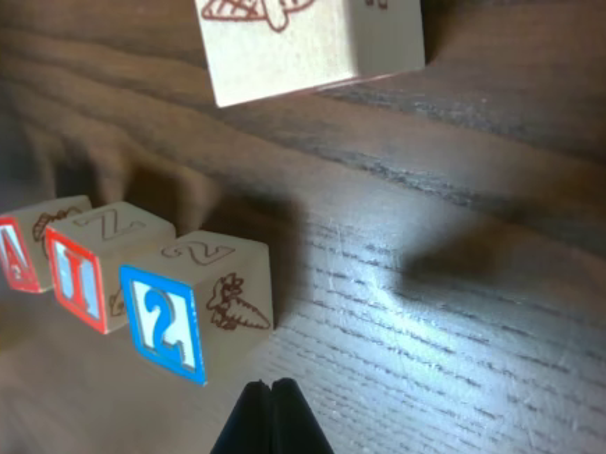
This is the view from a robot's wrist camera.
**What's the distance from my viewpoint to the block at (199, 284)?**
0.106m

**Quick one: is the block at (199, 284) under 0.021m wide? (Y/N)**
N

